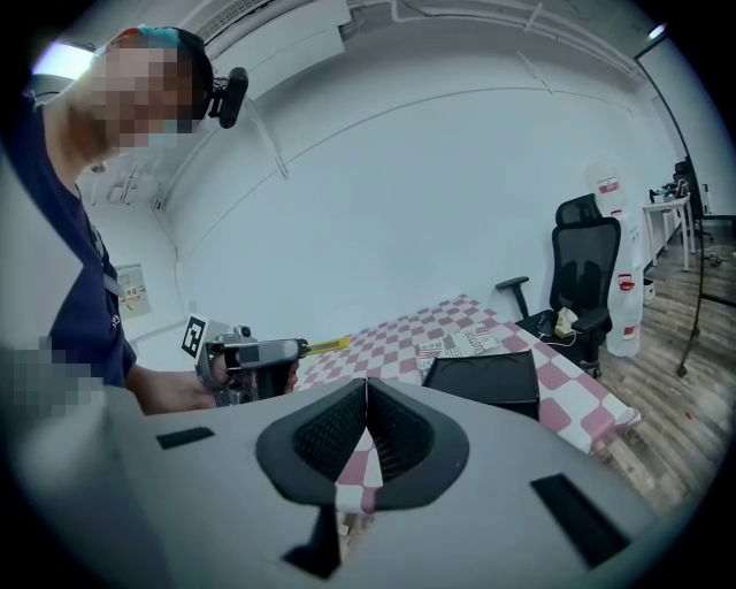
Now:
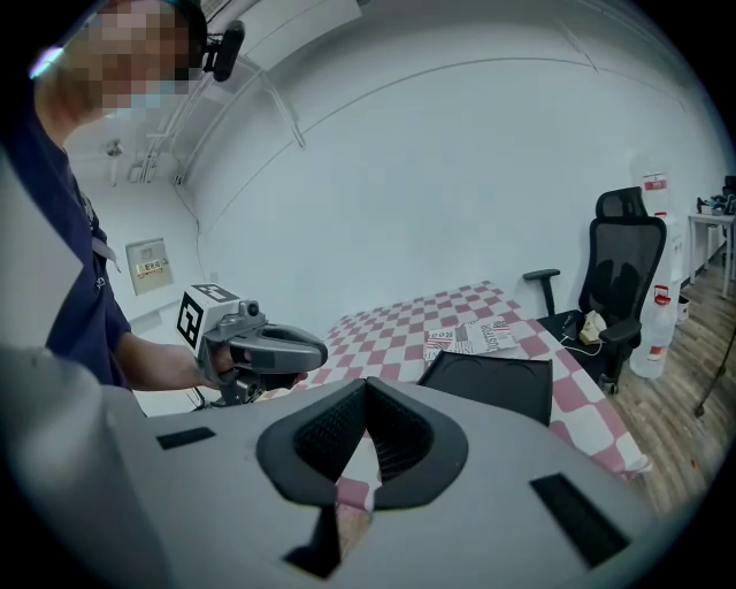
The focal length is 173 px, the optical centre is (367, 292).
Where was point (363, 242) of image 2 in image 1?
[347, 267]
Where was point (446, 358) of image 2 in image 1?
[440, 363]
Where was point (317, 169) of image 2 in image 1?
[300, 199]
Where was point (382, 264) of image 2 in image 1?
[366, 287]
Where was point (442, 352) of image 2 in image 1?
[435, 359]
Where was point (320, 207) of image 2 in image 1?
[303, 235]
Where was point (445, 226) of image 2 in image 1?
[422, 248]
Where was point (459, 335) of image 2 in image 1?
[447, 343]
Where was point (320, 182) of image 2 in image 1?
[303, 211]
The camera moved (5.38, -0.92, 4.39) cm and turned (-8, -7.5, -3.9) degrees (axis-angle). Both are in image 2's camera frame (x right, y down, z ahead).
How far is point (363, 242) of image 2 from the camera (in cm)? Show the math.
Same point in image 1: (347, 267)
Lens distortion: small
Without the rotation = (347, 267) rotated by (8, 7.5, 3.9) degrees = (372, 241)
Parallax in x = 372 − 363 = 9 px, too small to triangulate
Depth ≈ 105.9 cm
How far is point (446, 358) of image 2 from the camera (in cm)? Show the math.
Same point in image 1: (440, 363)
Lens distortion: too large to triangulate
Depth ≈ 37.9 cm
